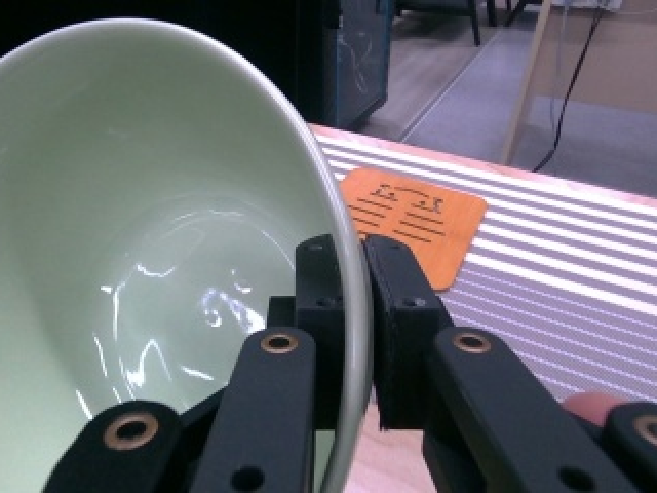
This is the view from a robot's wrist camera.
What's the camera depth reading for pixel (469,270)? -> 35.7 cm.
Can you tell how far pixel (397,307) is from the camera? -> 7.4 cm.
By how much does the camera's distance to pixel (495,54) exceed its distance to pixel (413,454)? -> 251.0 cm.
